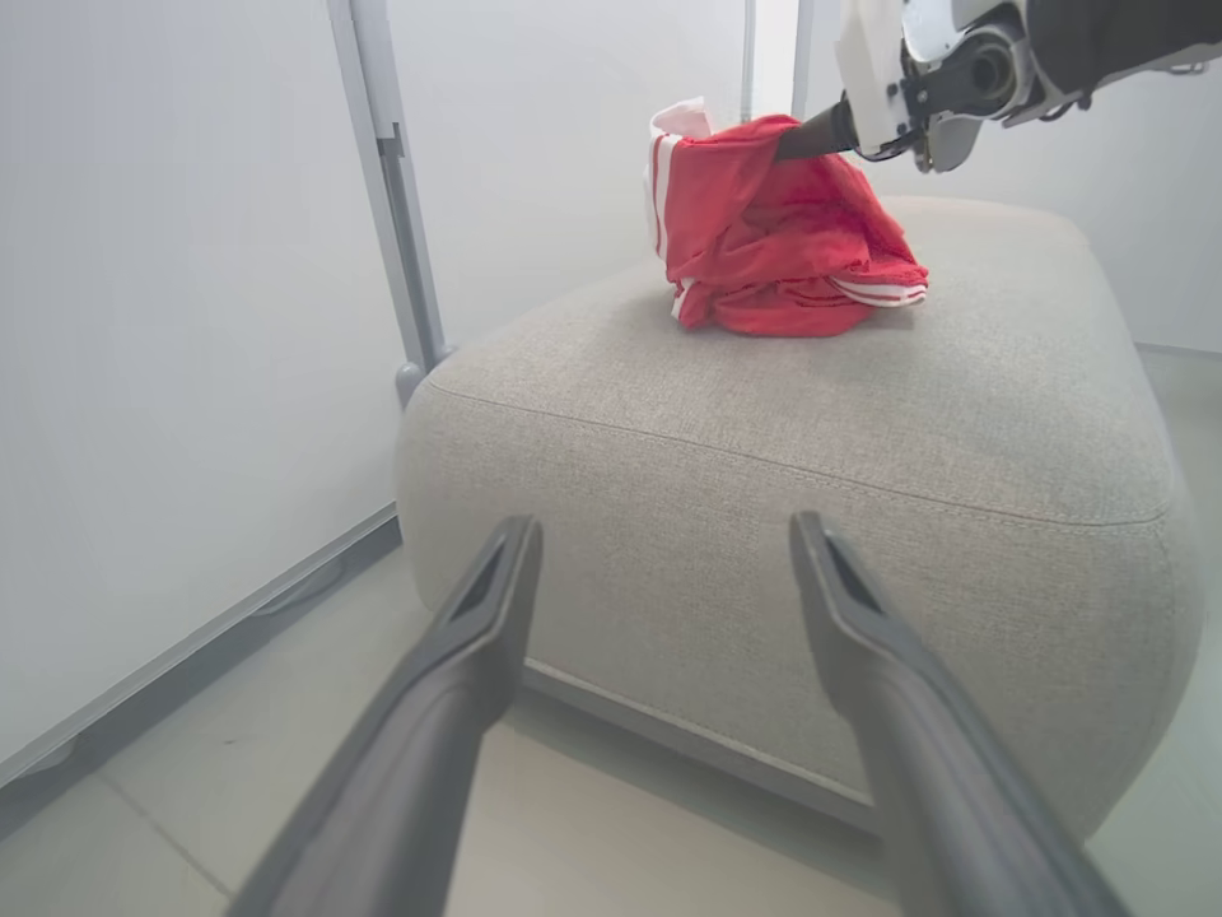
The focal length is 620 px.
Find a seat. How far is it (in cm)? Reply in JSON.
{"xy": [816, 420], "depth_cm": 34.2}
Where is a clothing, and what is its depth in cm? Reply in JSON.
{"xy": [779, 243], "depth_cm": 40.3}
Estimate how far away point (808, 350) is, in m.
0.40
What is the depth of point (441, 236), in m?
0.73
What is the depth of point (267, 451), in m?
0.60
